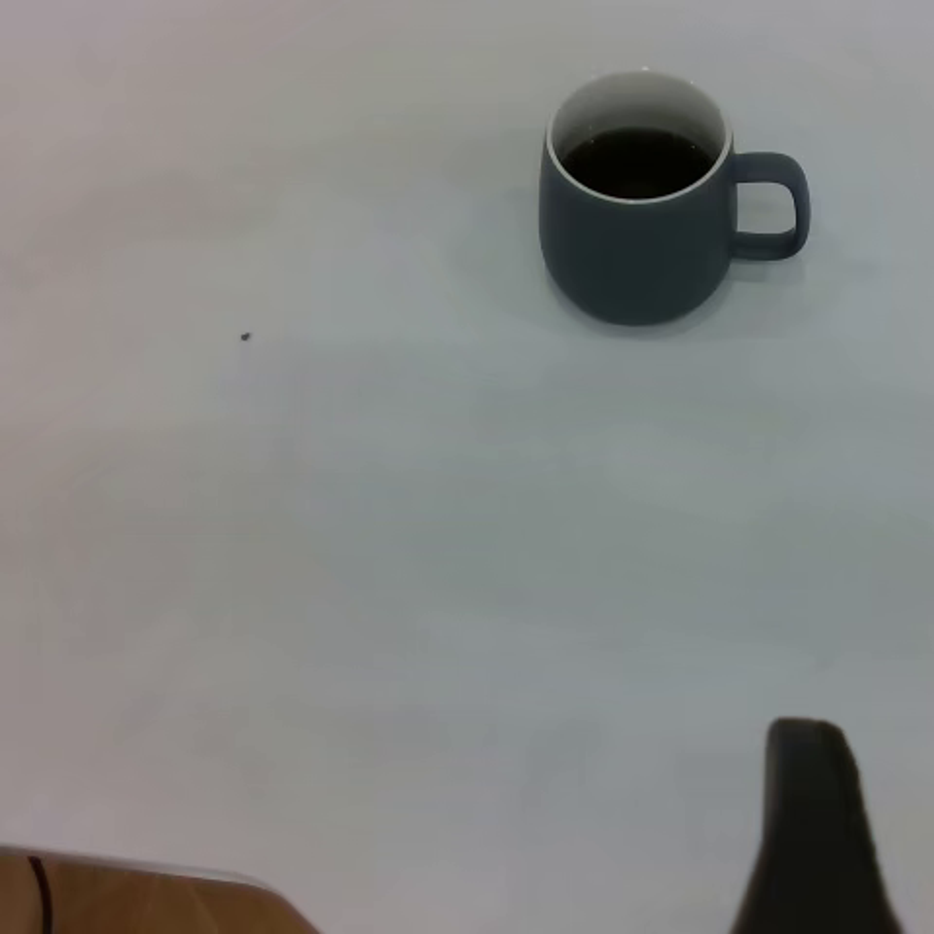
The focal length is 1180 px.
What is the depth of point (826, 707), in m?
0.47
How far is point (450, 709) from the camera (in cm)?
47.2
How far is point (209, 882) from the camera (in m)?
0.44
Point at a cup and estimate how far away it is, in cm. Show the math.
Position in the image: (633, 255)
Endpoints: (597, 80), (713, 290)
Span in pixels = √((713 − 597)² + (290 − 80)²) = 240 px
Actual span ≈ 10.8 cm
Depth = focal length × actual span ÷ span in pixels = 1180 × 10.8 ÷ 240 = 53.1 cm
